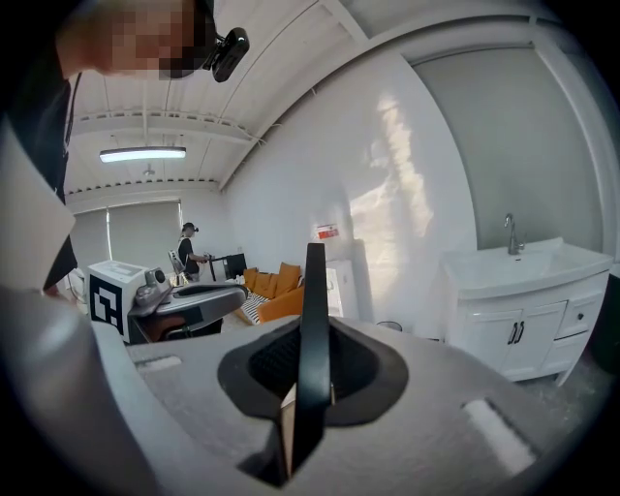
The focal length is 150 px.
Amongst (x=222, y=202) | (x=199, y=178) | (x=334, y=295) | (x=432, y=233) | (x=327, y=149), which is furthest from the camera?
(x=222, y=202)

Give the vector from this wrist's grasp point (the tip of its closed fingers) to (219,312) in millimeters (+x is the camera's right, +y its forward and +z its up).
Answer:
(-98, 32, -25)

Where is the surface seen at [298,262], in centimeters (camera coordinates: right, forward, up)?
(-18.9, 188.3, -24.4)

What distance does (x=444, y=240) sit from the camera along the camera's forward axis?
851 millimetres

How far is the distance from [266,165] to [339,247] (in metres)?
1.72

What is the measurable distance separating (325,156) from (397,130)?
72.1cm

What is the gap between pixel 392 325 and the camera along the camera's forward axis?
1135mm

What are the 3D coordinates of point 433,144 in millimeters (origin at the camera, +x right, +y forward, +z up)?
(880, 762, 723)

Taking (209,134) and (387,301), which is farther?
(209,134)

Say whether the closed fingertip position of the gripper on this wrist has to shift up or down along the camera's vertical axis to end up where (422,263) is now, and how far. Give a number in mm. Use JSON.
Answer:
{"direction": "down", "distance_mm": 108}

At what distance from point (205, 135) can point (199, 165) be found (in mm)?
1165

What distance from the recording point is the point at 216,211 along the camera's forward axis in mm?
3241

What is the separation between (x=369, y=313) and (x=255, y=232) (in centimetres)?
220.5

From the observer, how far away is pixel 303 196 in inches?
65.06

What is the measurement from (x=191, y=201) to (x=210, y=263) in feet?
5.60

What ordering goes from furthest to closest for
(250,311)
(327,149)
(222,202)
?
(222,202) → (250,311) → (327,149)

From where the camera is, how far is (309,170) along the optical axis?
1.53 metres

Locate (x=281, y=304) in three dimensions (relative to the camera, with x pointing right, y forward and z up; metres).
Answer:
(-0.355, 1.527, -0.682)

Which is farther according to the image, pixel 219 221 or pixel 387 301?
pixel 219 221

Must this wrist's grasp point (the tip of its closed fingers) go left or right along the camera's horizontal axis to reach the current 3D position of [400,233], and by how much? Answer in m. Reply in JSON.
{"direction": "right", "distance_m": 0.701}

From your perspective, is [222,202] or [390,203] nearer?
[390,203]

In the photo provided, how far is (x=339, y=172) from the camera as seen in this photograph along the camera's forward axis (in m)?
1.31

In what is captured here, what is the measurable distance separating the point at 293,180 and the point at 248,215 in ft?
4.47

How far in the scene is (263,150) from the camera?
204.2 centimetres

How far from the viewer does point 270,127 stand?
72.82 inches

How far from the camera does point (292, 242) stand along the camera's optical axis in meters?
1.91

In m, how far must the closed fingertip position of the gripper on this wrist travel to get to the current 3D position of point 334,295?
1.18
